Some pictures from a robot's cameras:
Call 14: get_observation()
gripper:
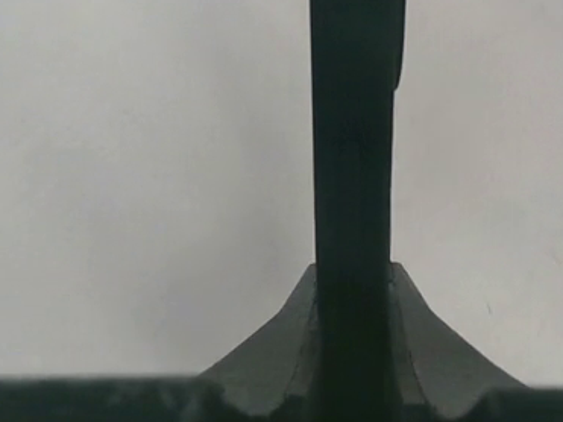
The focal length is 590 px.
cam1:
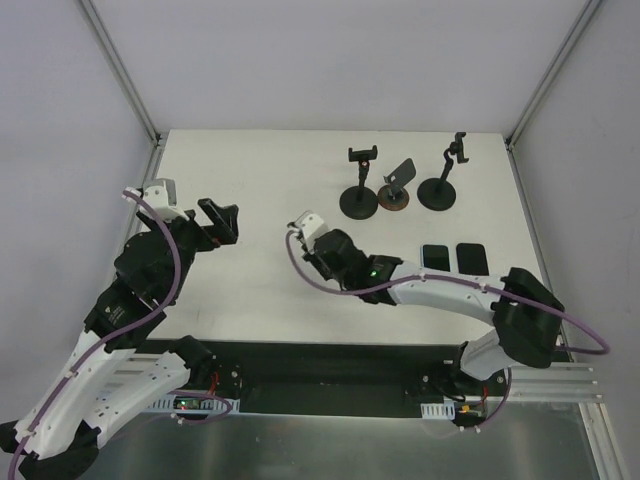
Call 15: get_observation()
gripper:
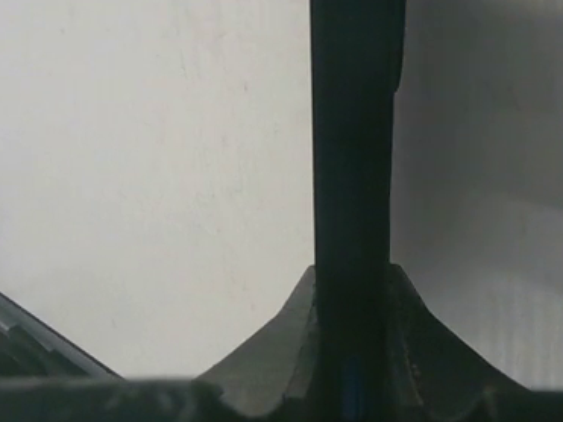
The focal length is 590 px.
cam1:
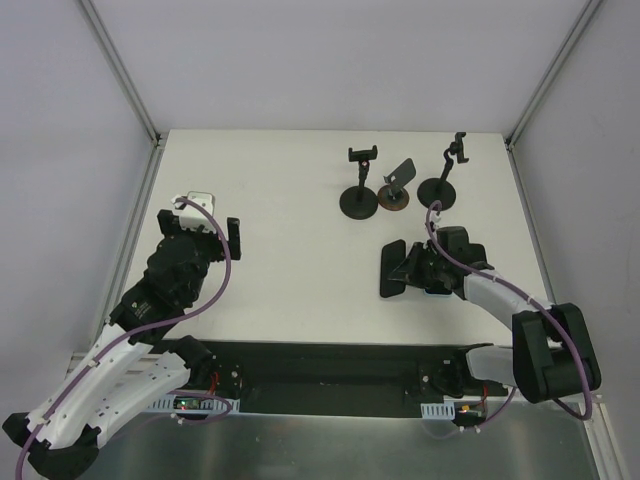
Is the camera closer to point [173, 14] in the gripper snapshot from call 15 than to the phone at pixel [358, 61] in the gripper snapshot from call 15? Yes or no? No
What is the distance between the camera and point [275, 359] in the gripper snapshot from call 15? I'd say 8.7 cm.
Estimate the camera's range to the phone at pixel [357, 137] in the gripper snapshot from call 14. That's 9.1 cm.
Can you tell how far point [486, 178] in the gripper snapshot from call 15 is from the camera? About 14.6 cm.
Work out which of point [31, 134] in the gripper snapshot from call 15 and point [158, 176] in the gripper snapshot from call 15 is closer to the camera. Point [158, 176] in the gripper snapshot from call 15 is closer to the camera.
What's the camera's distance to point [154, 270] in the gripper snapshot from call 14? It's 26.3 cm away.
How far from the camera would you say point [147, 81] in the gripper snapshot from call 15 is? Somewhere near 24.6 cm.
